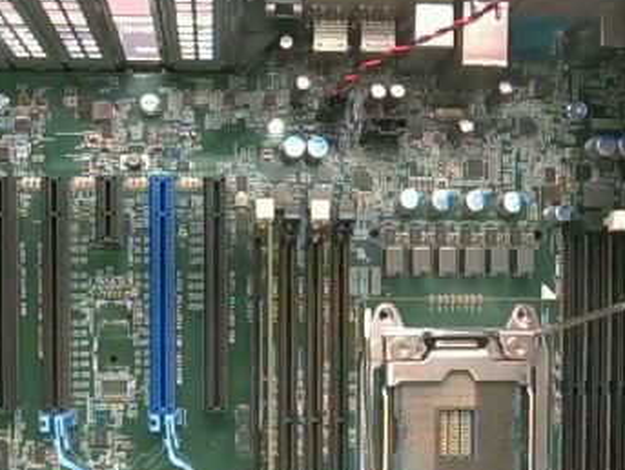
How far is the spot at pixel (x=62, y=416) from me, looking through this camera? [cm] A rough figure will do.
25 cm

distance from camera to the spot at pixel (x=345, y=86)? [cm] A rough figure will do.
27 cm

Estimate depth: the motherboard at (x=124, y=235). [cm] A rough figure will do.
28 cm

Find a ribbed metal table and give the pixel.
I can't answer that: there isn't a ribbed metal table in the photo.

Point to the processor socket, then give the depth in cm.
(x=454, y=427), 29 cm

